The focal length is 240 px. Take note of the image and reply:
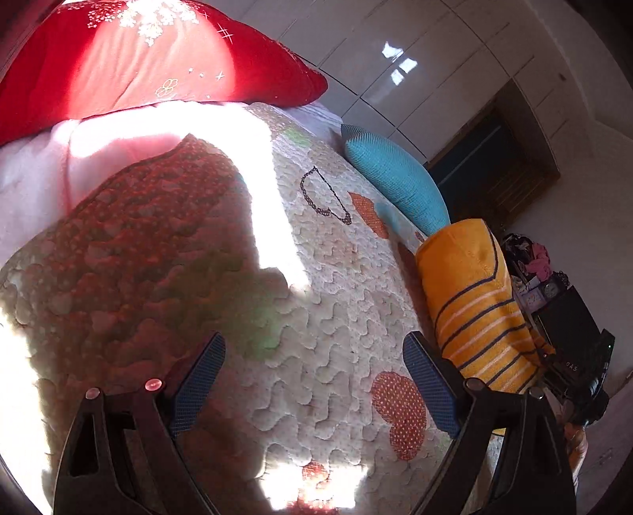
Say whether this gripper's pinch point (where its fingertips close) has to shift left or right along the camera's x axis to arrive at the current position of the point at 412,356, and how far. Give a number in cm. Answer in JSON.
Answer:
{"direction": "right", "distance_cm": 4.5}

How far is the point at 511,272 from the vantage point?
5.625 feet

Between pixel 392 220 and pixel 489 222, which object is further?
pixel 489 222

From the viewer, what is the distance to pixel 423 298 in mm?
379

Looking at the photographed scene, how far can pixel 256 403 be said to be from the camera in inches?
4.97

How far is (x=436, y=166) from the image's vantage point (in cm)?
264.4

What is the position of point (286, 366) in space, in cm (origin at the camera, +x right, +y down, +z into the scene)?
(-1.9, 7.1, 15.9)

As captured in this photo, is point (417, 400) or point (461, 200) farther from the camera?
point (461, 200)

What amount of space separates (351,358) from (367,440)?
2.97 inches

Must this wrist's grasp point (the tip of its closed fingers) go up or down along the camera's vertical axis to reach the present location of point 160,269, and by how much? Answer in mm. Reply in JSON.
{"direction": "up", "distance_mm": 32}

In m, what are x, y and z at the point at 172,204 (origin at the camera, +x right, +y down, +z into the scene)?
(-0.115, -0.049, 0.169)

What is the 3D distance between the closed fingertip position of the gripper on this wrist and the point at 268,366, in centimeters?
4.8

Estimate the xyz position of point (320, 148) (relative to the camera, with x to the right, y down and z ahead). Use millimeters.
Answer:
(14, -251, 483)

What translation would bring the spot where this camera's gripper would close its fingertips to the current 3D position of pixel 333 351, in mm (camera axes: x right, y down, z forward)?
(17, 38, 64)

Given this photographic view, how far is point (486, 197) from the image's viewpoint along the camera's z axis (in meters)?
2.411

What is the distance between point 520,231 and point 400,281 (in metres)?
2.553

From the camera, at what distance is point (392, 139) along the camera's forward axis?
1832 mm

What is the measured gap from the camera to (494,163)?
245.3 centimetres

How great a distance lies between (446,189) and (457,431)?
3483 mm

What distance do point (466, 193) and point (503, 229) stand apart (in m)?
0.938

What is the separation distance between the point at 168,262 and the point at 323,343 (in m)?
0.134

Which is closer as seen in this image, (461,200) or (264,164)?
(264,164)

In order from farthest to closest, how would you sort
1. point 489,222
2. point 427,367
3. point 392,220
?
1. point 489,222
2. point 392,220
3. point 427,367

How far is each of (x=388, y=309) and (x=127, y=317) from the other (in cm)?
27.1

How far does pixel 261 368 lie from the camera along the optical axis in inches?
5.73

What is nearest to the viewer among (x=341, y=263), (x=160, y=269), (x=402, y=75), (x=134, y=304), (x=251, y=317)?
(x=134, y=304)

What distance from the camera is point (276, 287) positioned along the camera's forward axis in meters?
0.198
